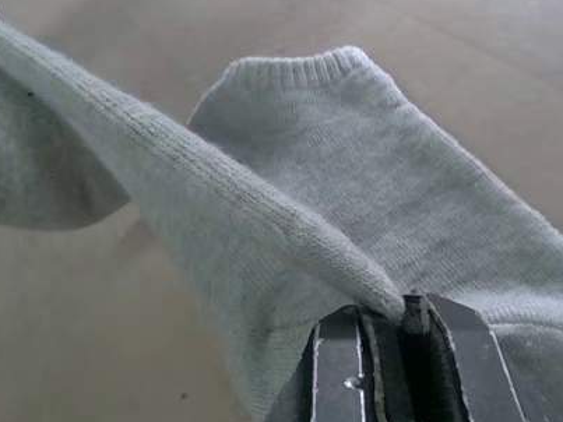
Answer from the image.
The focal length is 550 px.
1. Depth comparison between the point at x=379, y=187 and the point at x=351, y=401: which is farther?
It's the point at x=379, y=187.
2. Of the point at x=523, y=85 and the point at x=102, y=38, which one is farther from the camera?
I'd go with the point at x=102, y=38.
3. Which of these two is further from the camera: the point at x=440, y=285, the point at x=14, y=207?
It would be the point at x=14, y=207.
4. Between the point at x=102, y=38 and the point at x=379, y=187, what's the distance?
Roughly 20.3 centimetres.
